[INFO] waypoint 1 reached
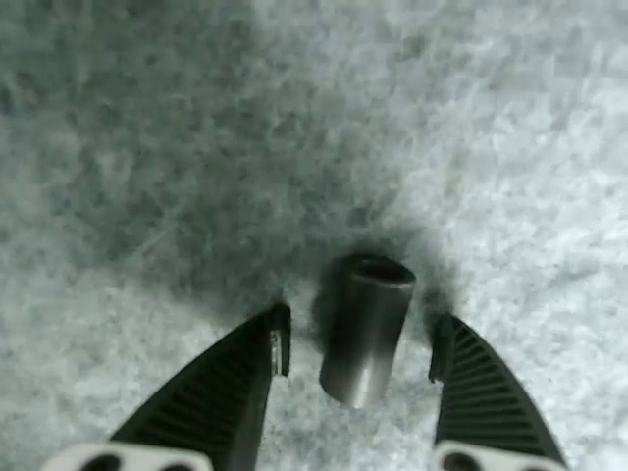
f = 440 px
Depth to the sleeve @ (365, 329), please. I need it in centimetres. 10.1cm.
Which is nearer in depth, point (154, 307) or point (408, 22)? Point (408, 22).
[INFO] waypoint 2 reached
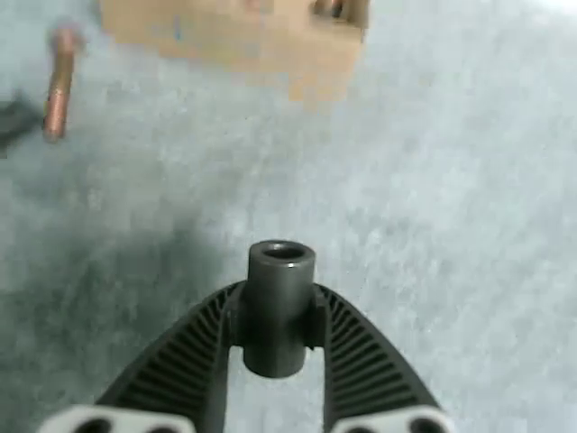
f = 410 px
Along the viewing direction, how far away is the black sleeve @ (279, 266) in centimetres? 11.0cm.
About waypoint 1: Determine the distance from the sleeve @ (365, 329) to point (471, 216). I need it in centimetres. 3.6cm.
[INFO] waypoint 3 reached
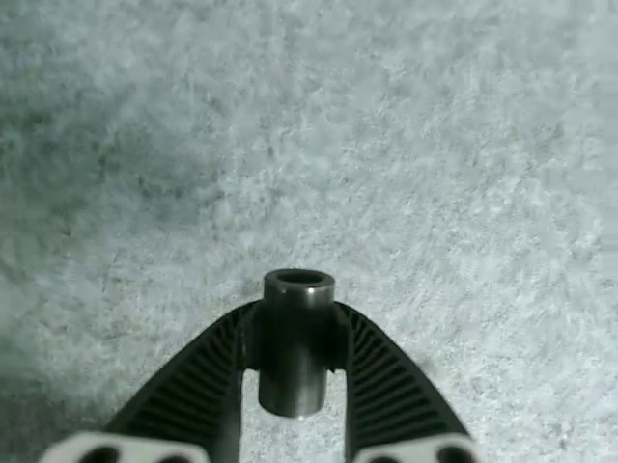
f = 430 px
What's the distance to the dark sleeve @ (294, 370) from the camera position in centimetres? 11.8cm.
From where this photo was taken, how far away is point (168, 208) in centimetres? 18.7cm.
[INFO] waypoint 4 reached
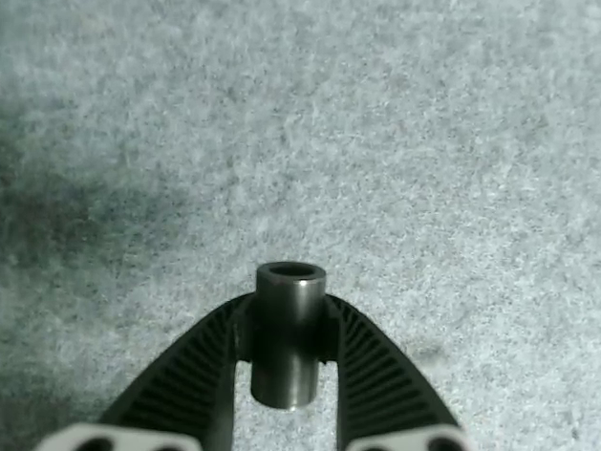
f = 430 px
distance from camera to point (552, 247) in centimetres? 22.4cm.
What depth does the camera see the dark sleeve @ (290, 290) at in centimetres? 11.3cm.
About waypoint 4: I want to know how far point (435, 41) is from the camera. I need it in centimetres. 21.2cm.
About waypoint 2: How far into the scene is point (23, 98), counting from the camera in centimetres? 22.2cm.
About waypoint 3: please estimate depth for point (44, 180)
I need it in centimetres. 17.8cm.
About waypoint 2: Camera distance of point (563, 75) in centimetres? 32.4cm.
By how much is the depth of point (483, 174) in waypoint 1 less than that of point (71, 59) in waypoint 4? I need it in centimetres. 8.0cm.
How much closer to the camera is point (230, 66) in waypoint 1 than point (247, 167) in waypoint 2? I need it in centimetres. 13.4cm.
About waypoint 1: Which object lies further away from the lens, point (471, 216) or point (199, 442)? Point (471, 216).
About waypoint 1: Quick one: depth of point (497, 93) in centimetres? 9.4cm.
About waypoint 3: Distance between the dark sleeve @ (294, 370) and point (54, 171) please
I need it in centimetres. 13.3cm.
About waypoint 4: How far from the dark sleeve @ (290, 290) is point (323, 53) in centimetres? 13.2cm.
